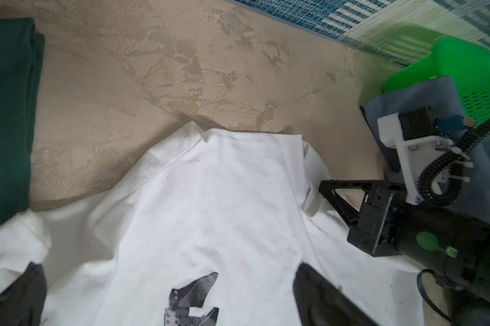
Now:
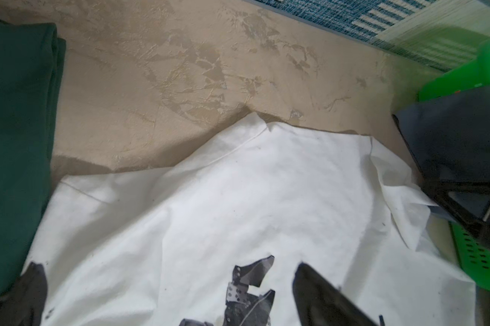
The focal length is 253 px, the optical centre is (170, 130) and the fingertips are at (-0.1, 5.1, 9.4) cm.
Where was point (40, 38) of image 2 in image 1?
[18, 33]
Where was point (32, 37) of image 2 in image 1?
[9, 31]
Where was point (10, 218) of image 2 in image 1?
out of view
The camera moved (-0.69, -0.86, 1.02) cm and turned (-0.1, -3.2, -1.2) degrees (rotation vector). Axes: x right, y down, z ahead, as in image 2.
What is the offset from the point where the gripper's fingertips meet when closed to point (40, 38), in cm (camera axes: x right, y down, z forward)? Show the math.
In image 1: (18, 33)
Lens distortion: small
With the camera's turn undone = (18, 33) rotated by (0.1, 3.2, 1.2) degrees = (39, 33)
Shift in y = 33 - 38 = -5 px, too small to triangulate
Depth by eye ≈ 20.6 cm
Right of the camera ≈ -10.6 cm
Down from the camera ≈ -7.0 cm
From the fingertips = (right, down, depth) - fingertips = (-10.6, -7.0, 20.6) - (-0.1, 5.1, 9.4) = (-10.5, -12.1, 11.2) cm
If I closed now, would that point be between the fingertips? no
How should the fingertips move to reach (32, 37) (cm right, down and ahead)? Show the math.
In image 1: (9, 31)
Lens distortion: small
With the camera's turn undone = (9, 31) rotated by (0.1, 3.2, 1.2) degrees = (30, 31)
Shift in y = 31 - 37 = -6 px, too small to triangulate
Depth by eye ≈ 20.3 cm
Right of the camera ≈ -11.1 cm
Down from the camera ≈ -7.0 cm
From the fingertips = (right, down, depth) - fingertips = (-11.1, -7.0, 20.3) - (-0.1, 5.1, 9.4) = (-11.0, -12.1, 10.9) cm
If I closed now, would that point be between the fingertips? no
